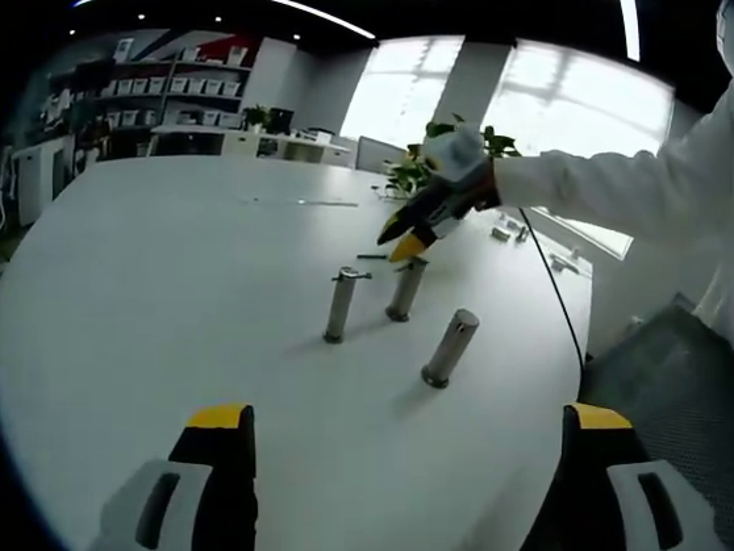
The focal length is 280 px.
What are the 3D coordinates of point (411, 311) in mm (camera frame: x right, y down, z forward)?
(49, 39, 303)

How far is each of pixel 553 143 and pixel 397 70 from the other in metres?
2.442

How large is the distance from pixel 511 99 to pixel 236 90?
438.5 centimetres

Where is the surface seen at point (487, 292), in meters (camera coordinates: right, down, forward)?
(0.190, 0.026, 0.412)

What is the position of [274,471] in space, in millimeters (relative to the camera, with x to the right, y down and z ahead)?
(-54, 103, 116)

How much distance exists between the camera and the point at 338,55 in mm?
3986

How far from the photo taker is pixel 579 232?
181.0cm

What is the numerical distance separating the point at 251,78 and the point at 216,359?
18.333 ft

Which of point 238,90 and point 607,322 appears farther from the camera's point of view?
point 238,90

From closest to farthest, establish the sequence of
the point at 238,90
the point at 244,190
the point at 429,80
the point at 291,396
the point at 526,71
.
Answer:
1. the point at 291,396
2. the point at 244,190
3. the point at 526,71
4. the point at 429,80
5. the point at 238,90

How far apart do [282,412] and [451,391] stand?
0.442 ft

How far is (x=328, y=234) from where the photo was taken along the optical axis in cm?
43.5

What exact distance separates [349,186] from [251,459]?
874 mm

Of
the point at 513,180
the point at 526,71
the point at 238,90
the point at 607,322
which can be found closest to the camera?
the point at 513,180

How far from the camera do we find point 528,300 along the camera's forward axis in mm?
439

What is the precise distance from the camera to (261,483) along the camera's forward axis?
0.351ft

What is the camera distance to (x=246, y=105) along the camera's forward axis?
161.43 inches

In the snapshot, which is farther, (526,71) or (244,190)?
(526,71)

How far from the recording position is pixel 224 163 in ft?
2.473

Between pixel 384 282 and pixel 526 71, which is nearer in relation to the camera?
pixel 384 282

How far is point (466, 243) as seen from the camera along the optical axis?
2.116 feet

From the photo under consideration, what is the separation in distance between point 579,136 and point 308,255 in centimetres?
259.5

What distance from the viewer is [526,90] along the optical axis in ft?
6.313
